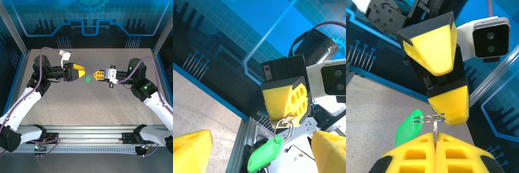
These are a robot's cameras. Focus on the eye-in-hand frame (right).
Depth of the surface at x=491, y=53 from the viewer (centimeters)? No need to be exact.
18 centimeters from the camera.
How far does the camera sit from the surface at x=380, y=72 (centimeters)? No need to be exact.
Roughly 77 centimeters from the viewpoint.
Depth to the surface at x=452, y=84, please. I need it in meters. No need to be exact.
I'd say 0.21 meters.
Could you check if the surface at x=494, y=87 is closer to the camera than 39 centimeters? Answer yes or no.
no
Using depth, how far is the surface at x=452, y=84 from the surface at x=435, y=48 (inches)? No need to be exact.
Roughly 4 inches in a straight line.
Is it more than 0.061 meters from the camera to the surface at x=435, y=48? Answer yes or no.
yes
